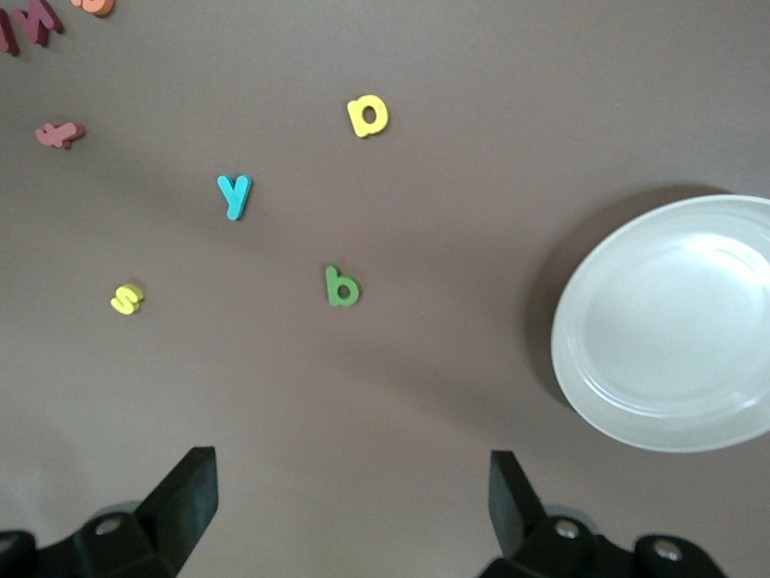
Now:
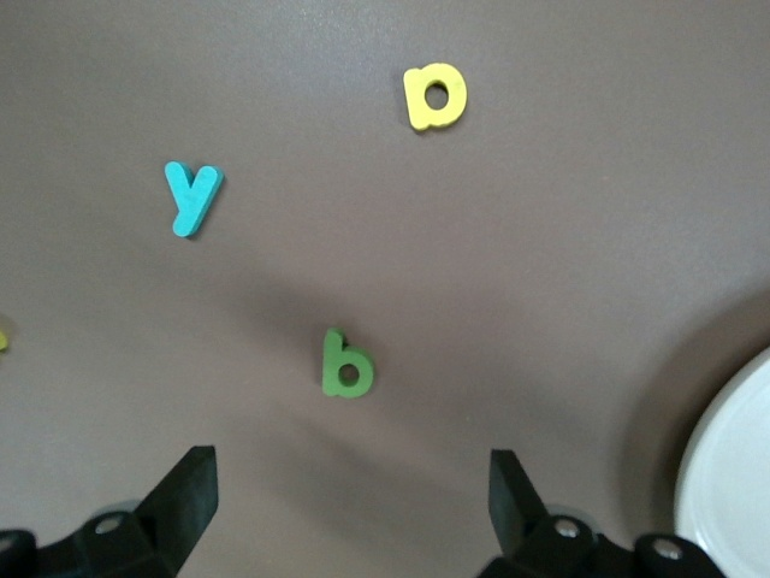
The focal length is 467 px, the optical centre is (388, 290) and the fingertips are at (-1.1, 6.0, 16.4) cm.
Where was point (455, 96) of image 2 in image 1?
[380, 114]
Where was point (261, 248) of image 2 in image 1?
[280, 220]
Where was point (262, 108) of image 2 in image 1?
[268, 135]
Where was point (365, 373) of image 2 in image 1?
[353, 290]
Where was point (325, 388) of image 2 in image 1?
[331, 302]
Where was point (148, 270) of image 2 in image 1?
[216, 242]
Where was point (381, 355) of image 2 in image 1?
[363, 277]
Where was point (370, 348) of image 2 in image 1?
[355, 274]
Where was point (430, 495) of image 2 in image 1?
[404, 362]
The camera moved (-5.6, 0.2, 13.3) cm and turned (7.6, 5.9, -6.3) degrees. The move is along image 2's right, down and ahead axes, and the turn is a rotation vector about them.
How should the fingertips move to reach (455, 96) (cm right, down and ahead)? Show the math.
Same point in image 1: (380, 114)
Lens distortion: small
Without the rotation = (380, 114) rotated by (-7.6, -5.9, 6.3) degrees = (348, 179)
Parallax in x = 348 - 455 = -107 px
Pixels from centre = 348 - 388 = -40 px
Depth = (focal length · move right - pixels from centre · move ahead) / parallax = (467 · (-5.6) - (-40) · 13.3) / (-107) = (-2615.2 - (-532)) / (-107) = -2083.2 / (-107) = 19.5 cm
Right of the camera = (x - centre x) · depth / focal length = (455 - 388) · 19.5 / 467 = 2.8 cm
Down from the camera = (y - centre y) · depth / focal length = (96 - 290) · 19.5 / 467 = -8.1 cm
From the fingertips = (right, down, depth) - fingertips = (2.8, -8.1, 19.5) - (-1.1, 6.0, 16.4) = (3.9, -14.1, 3.1) cm
Would closing now pinch that exact spot? no
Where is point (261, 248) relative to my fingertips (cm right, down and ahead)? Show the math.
Same point in image 1: (280, 220)
Lens distortion: small
Without the rotation = (280, 220) rotated by (-7.6, -5.9, 6.3) degrees = (235, 267)
Parallax in x = 235 - 261 = -26 px
Pixels from centre = 235 - 388 = -153 px
Depth = (focal length · move right - pixels from centre · move ahead) / parallax = (467 · (-5.6) - (-153) · 13.3) / (-26) = (-2615.2 - (-2034.9)) / (-26) = -580.3 / (-26) = 22.3 cm
Right of the camera = (x - centre x) · depth / focal length = (261 - 388) · 22.3 / 467 = -6.1 cm
Down from the camera = (y - centre y) · depth / focal length = (248 - 290) · 22.3 / 467 = -2.0 cm
From the fingertips = (right, down, depth) - fingertips = (-6.1, -2.0, 22.3) - (-1.1, 6.0, 16.4) = (-5.0, -8.0, 5.9) cm
Would closing now pinch that exact spot? no
